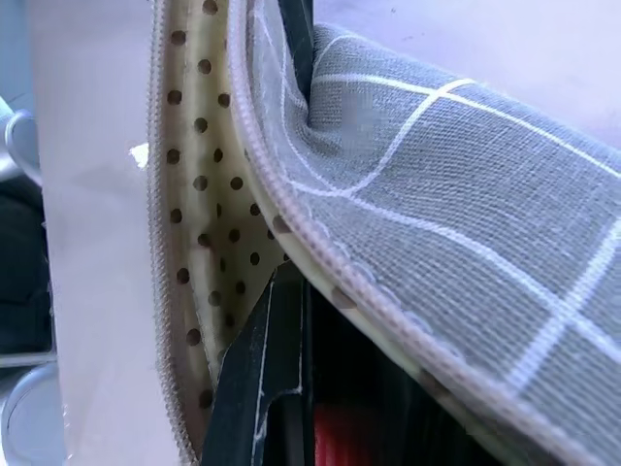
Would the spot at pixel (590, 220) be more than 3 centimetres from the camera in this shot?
yes
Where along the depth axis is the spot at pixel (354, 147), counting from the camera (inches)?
Its depth is about 3.2 inches.
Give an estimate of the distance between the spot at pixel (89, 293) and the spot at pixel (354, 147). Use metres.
Around 0.137 metres, point to point.
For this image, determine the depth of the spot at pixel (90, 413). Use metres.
0.148 metres.
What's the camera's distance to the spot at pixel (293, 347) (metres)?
Roughly 0.060 metres from the viewpoint.
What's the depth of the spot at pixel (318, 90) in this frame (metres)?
It's roughly 0.103 metres from the lens.
